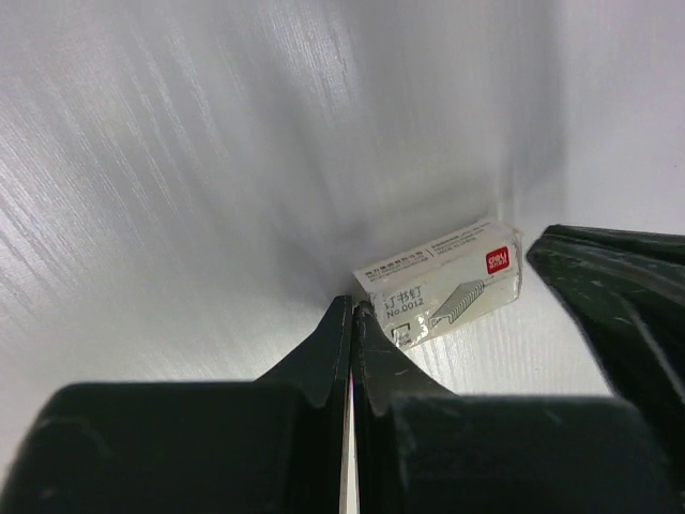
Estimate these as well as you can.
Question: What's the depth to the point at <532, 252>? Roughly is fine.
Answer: 5 inches.

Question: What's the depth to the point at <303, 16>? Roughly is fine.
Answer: 4 inches.

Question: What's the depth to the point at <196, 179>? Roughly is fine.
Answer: 4 inches.

